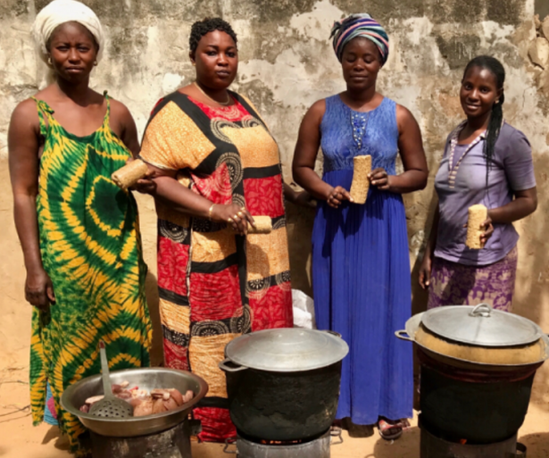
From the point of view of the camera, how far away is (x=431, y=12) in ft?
13.0

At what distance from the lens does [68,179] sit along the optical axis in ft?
9.70

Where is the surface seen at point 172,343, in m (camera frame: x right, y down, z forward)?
(-0.57, 0.64, 3.30)

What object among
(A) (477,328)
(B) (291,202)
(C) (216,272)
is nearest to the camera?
(A) (477,328)

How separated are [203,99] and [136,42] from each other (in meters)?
1.17

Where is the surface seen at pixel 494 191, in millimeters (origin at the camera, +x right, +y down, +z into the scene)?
(1238, -211, 3311)

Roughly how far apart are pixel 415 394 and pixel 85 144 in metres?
2.76

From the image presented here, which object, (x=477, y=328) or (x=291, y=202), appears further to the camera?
(x=291, y=202)

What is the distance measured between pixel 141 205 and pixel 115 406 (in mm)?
1948

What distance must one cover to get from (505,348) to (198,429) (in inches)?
56.4

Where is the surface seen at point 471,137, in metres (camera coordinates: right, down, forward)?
(1.13, -0.53, 3.37)

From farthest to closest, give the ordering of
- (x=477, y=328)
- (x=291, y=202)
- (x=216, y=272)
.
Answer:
(x=291, y=202)
(x=216, y=272)
(x=477, y=328)

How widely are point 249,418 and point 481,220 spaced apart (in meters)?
1.54

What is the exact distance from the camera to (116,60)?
405 cm

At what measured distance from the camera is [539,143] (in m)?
3.96

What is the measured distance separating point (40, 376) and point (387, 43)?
2730 mm

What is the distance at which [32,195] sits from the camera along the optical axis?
2982mm

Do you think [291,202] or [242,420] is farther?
[291,202]

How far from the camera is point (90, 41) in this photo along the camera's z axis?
2.94m

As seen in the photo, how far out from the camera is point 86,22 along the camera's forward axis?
9.49 ft

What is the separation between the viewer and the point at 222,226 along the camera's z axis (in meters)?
3.18

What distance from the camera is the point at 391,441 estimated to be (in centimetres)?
357

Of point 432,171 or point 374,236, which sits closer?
point 374,236
